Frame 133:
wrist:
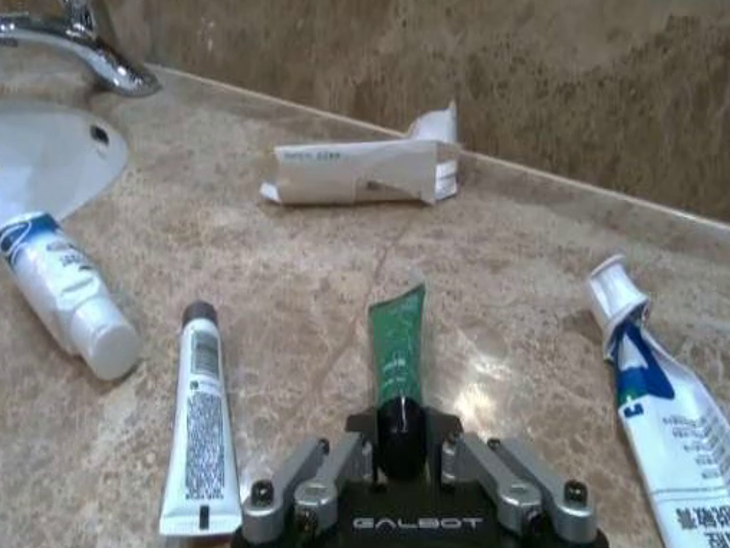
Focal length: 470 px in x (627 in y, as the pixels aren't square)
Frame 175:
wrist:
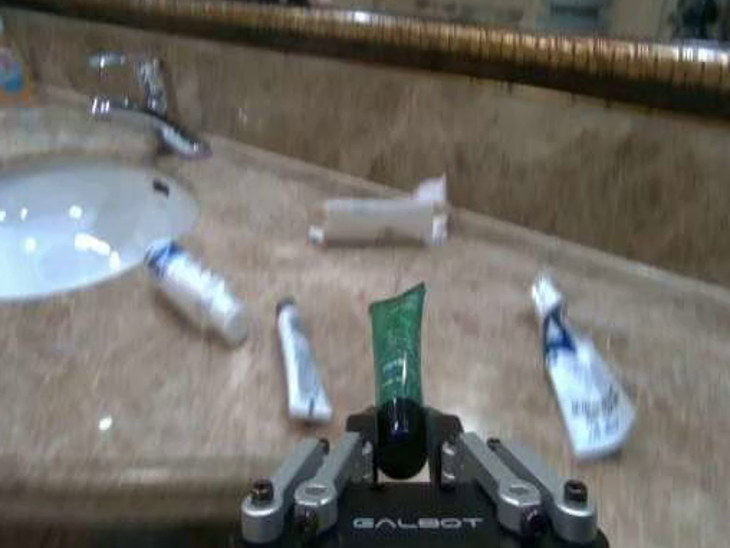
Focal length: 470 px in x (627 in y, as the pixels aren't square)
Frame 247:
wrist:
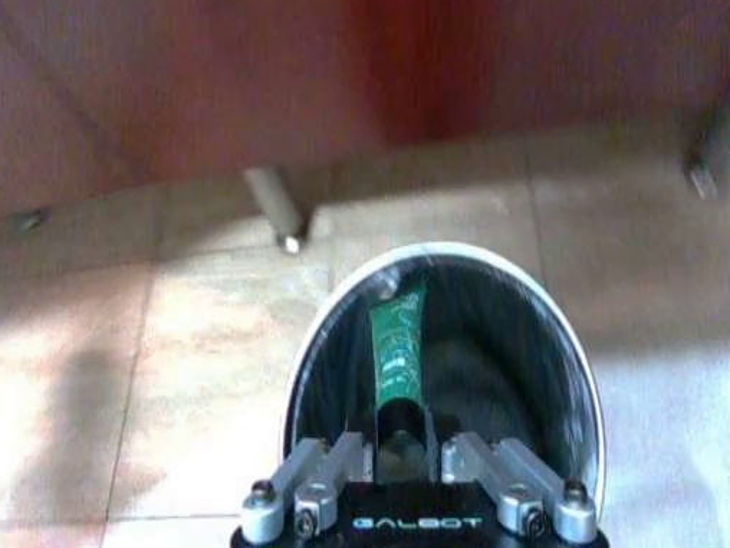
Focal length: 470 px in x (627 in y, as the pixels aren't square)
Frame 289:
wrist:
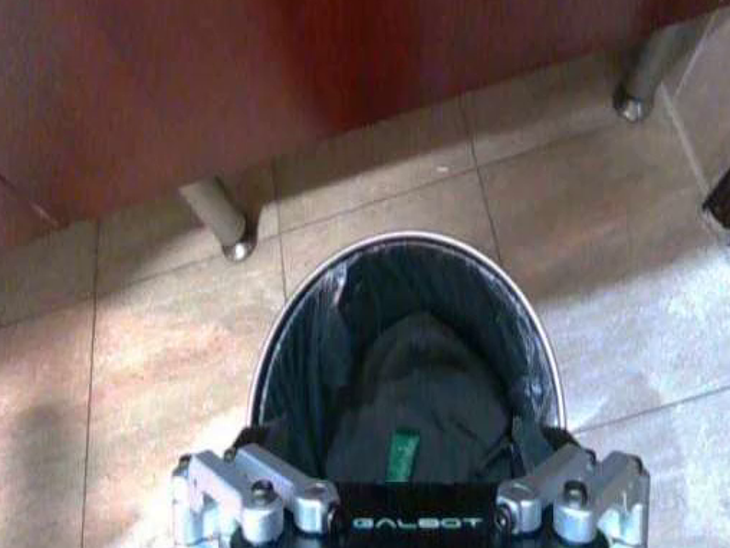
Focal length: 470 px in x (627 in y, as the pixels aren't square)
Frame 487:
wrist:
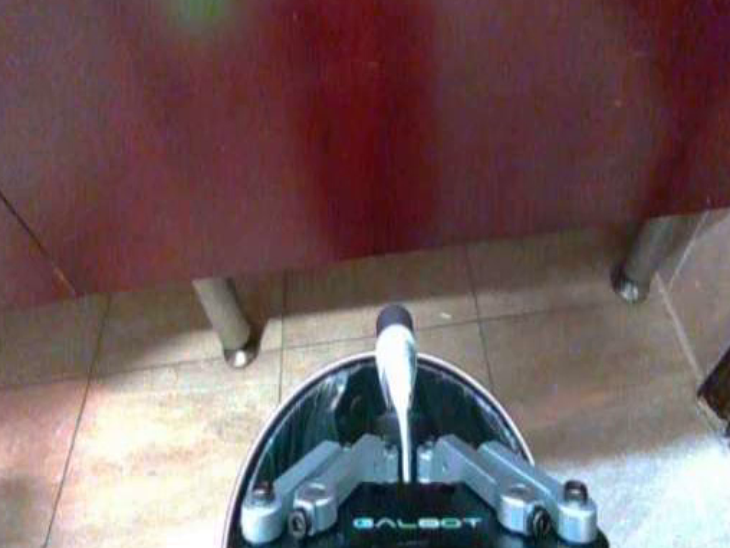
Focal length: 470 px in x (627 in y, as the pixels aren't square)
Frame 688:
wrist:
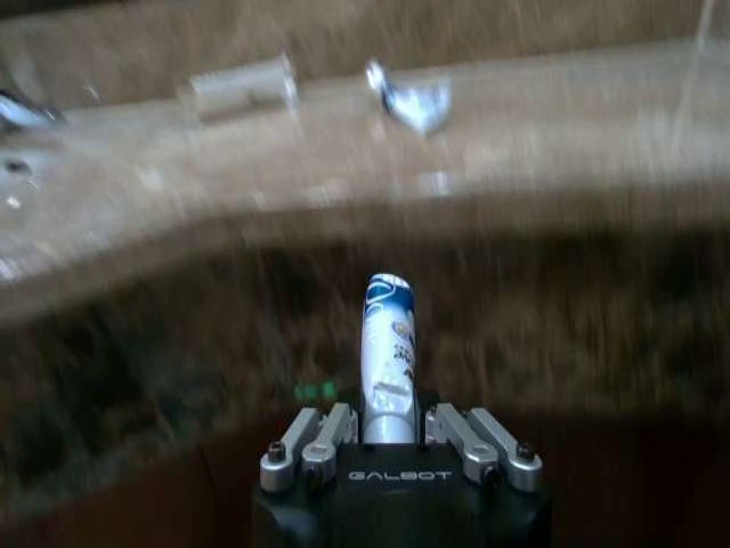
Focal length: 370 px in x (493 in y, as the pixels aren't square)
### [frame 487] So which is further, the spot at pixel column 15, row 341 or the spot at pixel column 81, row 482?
The spot at pixel column 15, row 341

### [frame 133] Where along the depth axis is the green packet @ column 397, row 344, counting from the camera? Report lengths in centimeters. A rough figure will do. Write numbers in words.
Twenty-four centimetres

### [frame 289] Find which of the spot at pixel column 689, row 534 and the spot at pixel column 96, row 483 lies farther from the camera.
The spot at pixel column 96, row 483

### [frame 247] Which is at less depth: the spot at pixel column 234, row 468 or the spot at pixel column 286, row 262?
The spot at pixel column 234, row 468

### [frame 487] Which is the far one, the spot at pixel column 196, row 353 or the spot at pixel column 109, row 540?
The spot at pixel column 196, row 353

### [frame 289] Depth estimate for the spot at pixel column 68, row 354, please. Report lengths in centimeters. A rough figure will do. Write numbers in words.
Seventy-six centimetres

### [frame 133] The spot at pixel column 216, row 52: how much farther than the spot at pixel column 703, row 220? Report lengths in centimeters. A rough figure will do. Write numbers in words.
Twenty-five centimetres

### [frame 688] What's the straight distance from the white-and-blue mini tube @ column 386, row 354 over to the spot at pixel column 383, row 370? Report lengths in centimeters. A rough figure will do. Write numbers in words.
One centimetre

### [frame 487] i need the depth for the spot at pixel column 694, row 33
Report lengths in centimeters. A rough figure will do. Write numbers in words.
Thirty-nine centimetres

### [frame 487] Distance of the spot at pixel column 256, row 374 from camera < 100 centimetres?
Yes

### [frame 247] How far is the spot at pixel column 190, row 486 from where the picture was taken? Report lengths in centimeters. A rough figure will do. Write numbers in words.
Sixty-eight centimetres

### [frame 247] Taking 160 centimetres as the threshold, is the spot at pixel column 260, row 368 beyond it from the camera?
No

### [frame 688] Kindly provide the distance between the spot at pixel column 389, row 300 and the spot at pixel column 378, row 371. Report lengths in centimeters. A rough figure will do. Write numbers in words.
Five centimetres

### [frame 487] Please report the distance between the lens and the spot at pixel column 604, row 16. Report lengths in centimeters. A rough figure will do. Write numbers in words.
Thirty-eight centimetres

